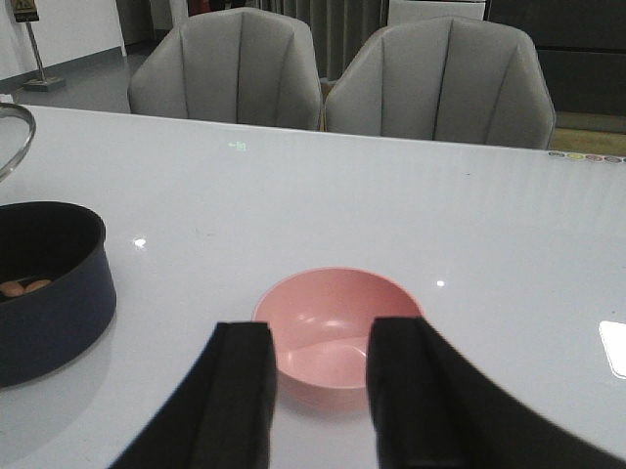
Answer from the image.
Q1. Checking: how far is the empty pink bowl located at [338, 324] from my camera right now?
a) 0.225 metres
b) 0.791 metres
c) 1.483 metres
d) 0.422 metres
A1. d) 0.422 metres

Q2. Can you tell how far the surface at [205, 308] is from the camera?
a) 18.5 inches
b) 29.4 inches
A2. a) 18.5 inches

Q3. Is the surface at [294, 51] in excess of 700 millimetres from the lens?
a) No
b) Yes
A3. b) Yes

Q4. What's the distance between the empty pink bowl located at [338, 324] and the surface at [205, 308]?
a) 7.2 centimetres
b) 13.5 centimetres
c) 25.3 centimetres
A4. b) 13.5 centimetres

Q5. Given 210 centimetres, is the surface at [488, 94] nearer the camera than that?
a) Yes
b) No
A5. a) Yes

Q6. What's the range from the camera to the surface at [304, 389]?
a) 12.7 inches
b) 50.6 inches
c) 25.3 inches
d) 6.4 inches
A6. a) 12.7 inches

